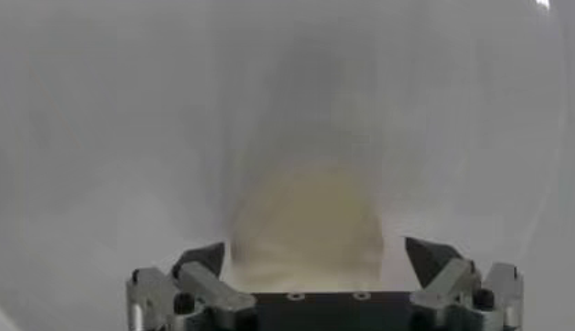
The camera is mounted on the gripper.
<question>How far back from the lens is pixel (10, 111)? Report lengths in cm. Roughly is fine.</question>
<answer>21</answer>
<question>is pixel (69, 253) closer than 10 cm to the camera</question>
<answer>nope</answer>
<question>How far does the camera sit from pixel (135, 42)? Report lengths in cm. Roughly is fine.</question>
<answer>22</answer>
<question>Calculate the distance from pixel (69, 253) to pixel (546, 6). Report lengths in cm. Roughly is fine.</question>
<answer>30</answer>
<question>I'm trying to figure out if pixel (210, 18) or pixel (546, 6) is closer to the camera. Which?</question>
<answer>pixel (210, 18)</answer>
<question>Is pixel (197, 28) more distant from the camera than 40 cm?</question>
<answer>nope</answer>
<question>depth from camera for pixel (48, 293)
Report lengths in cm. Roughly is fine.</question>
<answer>23</answer>
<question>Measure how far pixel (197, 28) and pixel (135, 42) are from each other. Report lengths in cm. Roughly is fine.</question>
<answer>3</answer>
